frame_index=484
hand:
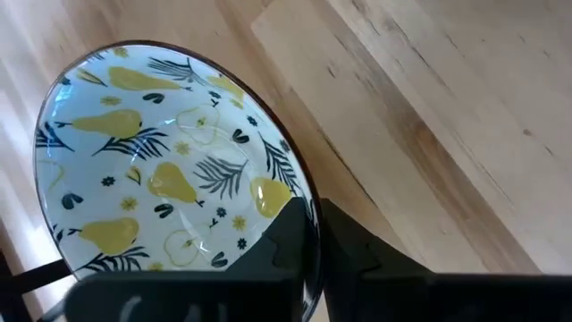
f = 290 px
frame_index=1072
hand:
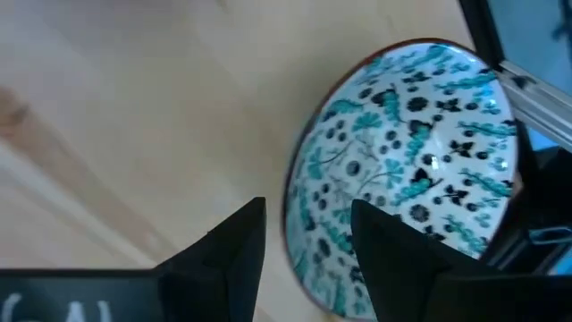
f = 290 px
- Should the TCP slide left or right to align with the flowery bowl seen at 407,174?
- Right
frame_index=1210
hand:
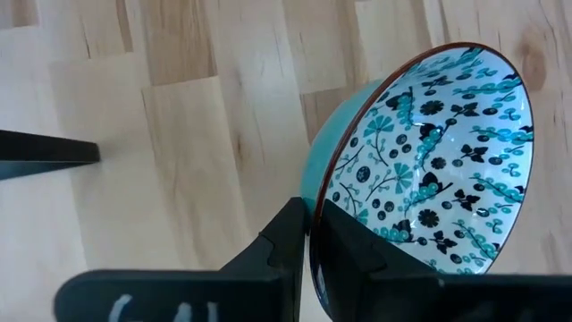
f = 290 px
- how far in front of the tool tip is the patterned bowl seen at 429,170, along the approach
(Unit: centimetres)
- 3.9 cm
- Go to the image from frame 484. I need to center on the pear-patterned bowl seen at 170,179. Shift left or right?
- Left
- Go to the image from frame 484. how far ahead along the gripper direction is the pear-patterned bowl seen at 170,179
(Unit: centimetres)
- 4.4 cm
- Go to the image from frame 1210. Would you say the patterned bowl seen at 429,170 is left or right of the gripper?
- Right
